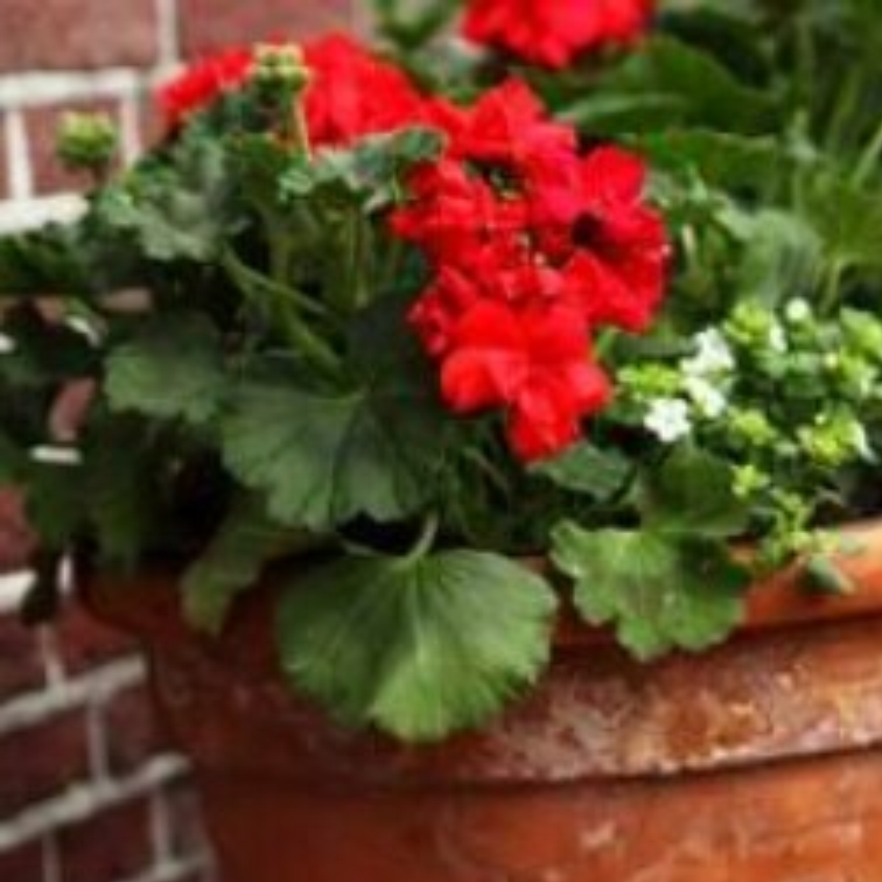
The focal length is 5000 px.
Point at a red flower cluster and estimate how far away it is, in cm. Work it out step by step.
Pixel: (530, 264)
Endpoints: (516, 82), (544, 453)
Size in the image = √((544 - 516)² + (453 - 82)²) = 372 px
Physical size ≈ 12.6 cm
Depth = focal length × physical size / size in the image = 5000 × 12.6 / 372 = 169.4 cm
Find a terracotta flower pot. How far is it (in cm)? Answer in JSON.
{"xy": [642, 873], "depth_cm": 177.9}
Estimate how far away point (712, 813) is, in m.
1.780
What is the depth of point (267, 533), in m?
1.749
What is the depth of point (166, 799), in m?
2.321
